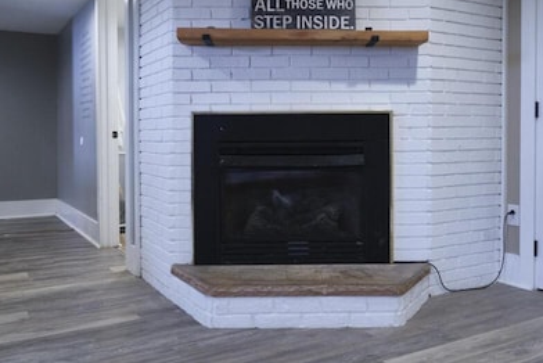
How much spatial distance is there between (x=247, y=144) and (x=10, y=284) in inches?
66.8

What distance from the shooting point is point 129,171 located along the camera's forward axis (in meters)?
3.39

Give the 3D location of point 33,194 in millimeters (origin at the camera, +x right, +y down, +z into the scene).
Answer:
(-2688, 142, 5998)

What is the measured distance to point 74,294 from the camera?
119 inches

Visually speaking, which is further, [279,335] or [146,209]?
[146,209]

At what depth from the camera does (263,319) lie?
2.45 meters

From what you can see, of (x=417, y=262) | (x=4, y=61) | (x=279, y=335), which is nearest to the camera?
(x=279, y=335)

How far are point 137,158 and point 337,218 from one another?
4.36 feet

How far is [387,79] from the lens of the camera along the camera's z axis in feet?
9.00

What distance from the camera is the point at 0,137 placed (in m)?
5.81

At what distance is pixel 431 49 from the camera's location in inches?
109

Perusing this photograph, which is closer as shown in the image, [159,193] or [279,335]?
[279,335]

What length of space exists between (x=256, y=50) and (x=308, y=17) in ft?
1.03

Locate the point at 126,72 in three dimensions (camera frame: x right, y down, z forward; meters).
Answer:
(-0.94, -0.71, 3.39)

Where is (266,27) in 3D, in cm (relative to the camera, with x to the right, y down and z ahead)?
(-2, -79, 265)

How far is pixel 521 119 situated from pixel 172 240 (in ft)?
6.79

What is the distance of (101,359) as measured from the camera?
83.8 inches

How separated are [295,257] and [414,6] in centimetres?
146

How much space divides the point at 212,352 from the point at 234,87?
1311 millimetres

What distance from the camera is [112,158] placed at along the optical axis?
4315 millimetres

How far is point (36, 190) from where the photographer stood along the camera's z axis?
601cm

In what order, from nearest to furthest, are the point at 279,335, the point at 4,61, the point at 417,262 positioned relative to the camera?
the point at 279,335
the point at 417,262
the point at 4,61
